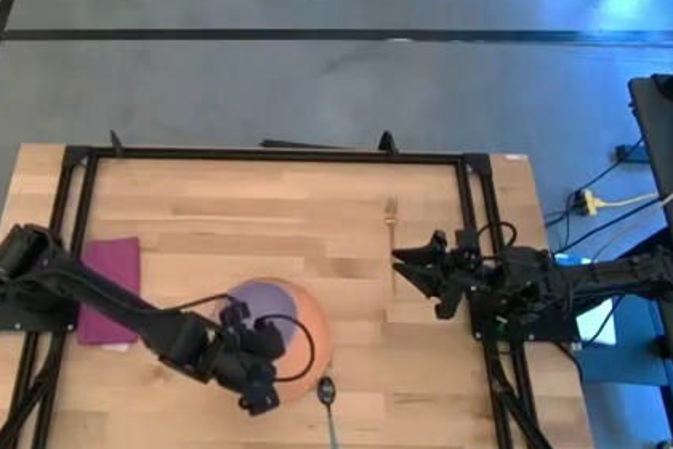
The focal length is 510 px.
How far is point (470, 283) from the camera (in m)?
0.851
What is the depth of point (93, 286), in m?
0.662
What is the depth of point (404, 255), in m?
0.896
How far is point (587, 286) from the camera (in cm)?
85.3
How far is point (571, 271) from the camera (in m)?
0.862
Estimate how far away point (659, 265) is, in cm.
83.9
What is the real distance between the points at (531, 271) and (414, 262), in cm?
19.0
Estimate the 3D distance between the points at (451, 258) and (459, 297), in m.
0.103
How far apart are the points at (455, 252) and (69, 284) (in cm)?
62.0
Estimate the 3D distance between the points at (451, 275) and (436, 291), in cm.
4.0
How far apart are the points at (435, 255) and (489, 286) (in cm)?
10.2
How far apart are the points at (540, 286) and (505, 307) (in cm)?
8.8
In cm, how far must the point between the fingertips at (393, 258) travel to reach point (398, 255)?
2.1
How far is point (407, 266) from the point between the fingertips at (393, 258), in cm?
3.4
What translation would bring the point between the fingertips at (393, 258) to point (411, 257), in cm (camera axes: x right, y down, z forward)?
3.5, -0.2, 1.8
